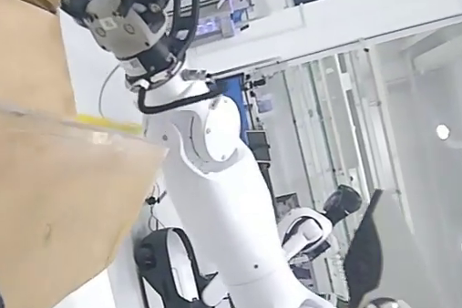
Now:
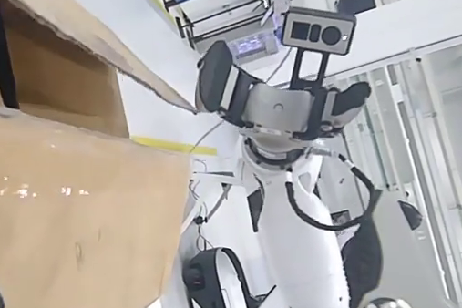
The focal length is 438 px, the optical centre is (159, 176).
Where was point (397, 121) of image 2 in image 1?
[345, 108]
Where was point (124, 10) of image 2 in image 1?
out of view
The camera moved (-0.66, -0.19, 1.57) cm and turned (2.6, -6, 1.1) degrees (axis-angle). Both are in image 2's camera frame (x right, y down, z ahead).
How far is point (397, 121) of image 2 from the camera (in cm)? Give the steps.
Same point in image 1: (345, 108)
Lens distortion: small
With the camera's turn undone = (345, 108) rotated by (-2.6, 6, -1.1) degrees = (399, 121)
Shift in x = 399 - 397 = 2 px, too small to triangulate
Depth ≈ 646.5 cm
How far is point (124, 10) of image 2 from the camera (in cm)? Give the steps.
Same point in image 1: out of view, so can't triangulate
Depth ≈ 329.9 cm
